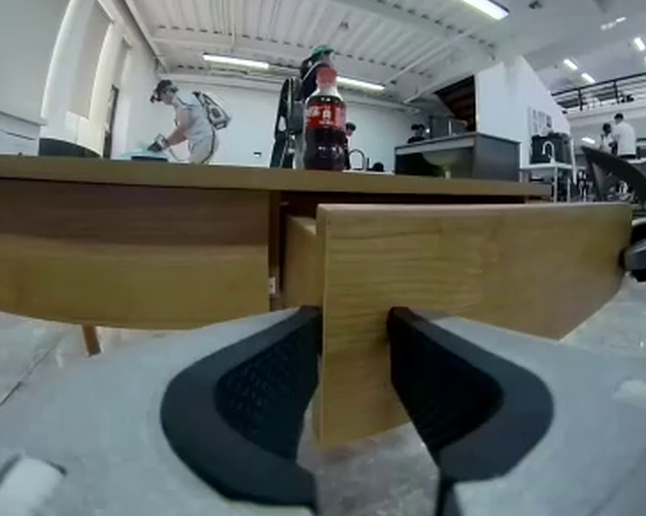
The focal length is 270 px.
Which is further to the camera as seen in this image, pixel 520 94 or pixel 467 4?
pixel 520 94

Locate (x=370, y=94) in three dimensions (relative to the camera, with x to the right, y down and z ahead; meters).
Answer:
(0.927, -3.346, 4.757)

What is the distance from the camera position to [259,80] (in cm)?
469.2

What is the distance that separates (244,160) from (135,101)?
2.272 metres

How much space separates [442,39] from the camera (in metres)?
2.846

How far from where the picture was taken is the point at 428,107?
5071 millimetres

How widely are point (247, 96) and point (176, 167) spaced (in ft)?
18.807

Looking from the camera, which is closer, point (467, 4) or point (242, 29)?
point (467, 4)

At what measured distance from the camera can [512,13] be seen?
2028 millimetres

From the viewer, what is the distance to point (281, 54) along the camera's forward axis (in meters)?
3.804

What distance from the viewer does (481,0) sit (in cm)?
167.0

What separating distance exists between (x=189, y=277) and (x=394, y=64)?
575.0cm

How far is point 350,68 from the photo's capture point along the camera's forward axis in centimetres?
429.4

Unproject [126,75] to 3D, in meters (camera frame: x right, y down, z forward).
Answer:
(-3.361, -2.695, 3.253)

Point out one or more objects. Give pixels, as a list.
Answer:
- panel (474, 270)

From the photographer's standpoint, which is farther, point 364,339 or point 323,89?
point 323,89

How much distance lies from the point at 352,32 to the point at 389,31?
0.622 meters

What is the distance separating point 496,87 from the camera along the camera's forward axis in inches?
132.55
